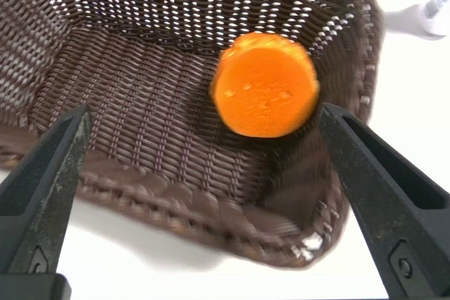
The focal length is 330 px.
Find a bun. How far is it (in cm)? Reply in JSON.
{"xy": [264, 84], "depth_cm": 24.7}
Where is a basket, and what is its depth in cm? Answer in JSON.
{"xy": [138, 13], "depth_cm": 31.7}
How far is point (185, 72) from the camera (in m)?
0.32
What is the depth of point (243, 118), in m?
0.27
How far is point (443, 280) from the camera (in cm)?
6.5
